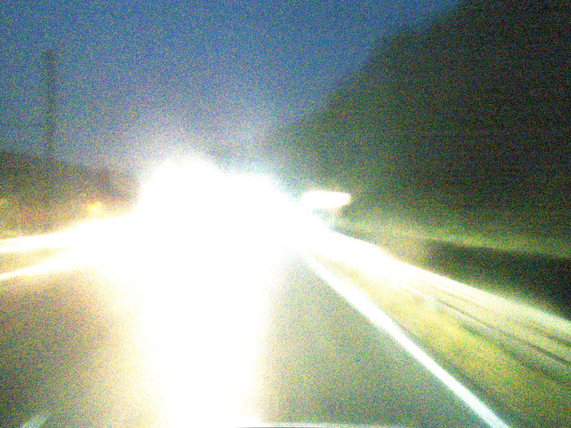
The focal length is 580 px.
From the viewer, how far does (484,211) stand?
52.2 ft

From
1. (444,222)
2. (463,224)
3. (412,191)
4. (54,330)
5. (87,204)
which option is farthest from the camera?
(87,204)

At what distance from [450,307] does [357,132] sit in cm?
2597

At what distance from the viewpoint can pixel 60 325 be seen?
7624 millimetres

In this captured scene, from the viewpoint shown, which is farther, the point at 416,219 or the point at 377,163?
the point at 377,163

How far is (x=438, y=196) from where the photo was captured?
21.4m

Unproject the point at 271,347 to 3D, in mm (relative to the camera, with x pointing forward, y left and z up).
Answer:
(6678, 159, -1475)

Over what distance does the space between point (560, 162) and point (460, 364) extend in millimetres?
8526

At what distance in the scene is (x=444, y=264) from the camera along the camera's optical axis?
12997mm

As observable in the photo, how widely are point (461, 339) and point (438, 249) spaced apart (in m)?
8.71

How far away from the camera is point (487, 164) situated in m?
17.5

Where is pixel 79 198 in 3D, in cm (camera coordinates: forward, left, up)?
(7167, 2571, 182)

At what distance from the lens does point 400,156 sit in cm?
2775

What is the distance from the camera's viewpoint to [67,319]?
7.89m

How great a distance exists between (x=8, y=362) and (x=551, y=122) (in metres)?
12.9

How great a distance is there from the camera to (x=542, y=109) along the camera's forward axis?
13955 mm

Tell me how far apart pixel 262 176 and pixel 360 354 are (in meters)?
27.4

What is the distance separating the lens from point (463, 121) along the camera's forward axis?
69.4 ft

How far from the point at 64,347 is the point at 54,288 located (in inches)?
215

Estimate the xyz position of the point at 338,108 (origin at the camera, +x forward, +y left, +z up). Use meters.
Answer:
(33.04, -3.03, 5.75)

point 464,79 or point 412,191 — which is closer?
point 412,191

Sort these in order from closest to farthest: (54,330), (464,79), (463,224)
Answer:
(54,330)
(463,224)
(464,79)
